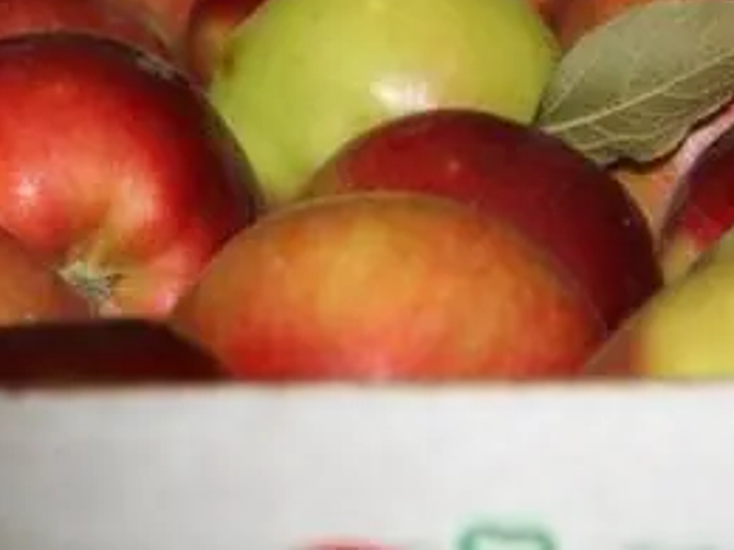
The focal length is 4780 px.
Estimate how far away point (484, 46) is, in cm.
100.6
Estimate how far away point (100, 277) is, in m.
0.90
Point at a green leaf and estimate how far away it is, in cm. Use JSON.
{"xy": [653, 74], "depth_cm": 96.5}
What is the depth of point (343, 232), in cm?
82.9
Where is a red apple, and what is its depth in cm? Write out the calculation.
Location: (388, 300)
Edge pixels: (190, 294), (591, 306)
Span in the image = √((591 - 190)² + (306 - 294)²) = 401 px
True span ≈ 6.9 cm
Depth = focal length × true span / span in the image = 4780 × 6.9 / 401 = 82.2 cm
